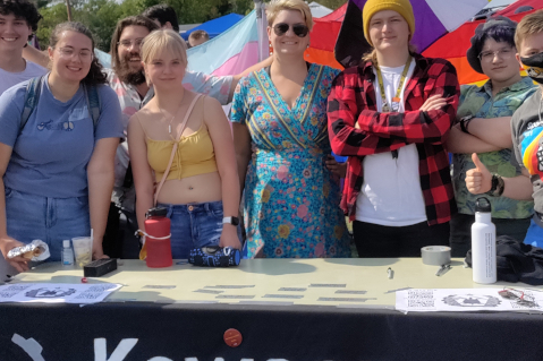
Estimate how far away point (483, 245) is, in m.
2.580
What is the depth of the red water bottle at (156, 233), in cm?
309.0
